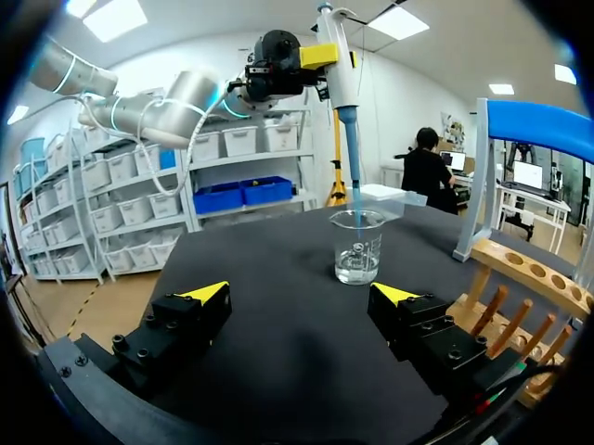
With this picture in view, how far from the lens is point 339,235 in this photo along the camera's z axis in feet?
0.74

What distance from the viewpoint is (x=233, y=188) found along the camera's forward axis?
1.86 m

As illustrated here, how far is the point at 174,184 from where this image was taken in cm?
178.4

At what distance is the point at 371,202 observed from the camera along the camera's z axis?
1.363 feet

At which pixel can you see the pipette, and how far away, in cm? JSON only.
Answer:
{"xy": [338, 65], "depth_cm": 15.2}

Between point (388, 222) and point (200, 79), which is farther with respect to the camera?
point (388, 222)

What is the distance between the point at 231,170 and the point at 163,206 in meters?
0.85

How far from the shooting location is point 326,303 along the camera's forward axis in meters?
0.21

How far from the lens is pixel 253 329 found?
0.17 meters

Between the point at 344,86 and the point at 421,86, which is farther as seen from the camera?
the point at 421,86

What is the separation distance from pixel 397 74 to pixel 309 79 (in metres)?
3.44

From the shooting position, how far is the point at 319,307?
0.20 m

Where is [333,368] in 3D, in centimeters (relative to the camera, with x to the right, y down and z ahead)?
(2.7, 12.5, 12.4)

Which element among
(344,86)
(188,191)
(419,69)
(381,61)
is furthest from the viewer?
(419,69)

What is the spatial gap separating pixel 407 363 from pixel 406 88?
12.270 feet

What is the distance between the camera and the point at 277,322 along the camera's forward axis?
18.3cm

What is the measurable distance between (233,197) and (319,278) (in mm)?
1400

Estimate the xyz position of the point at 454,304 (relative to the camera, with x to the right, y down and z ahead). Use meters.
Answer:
(0.160, 0.092, 0.142)

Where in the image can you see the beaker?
[357, 246]
